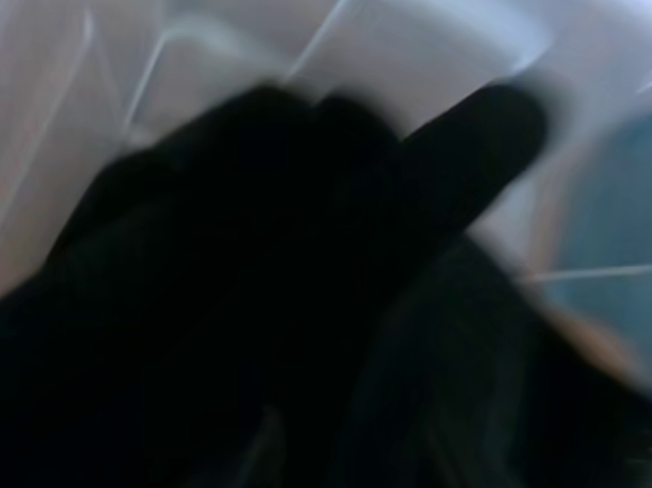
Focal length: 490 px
From the lens, point (540,178) is about 33.0 centimeters away.
The distance separating point (651,291) and point (134,93) is roughly 35.1 centimeters.
Of point (134,93) and point (541,9), the lower depth value goes to point (134,93).
Measured from the camera, point (176,30) is 26.1 centimeters away.
Taking depth into account, point (41,129) and point (541,9) are 36.0 centimeters apart.
Between point (51,35) and point (651,291), the one that comes first in depth is point (51,35).
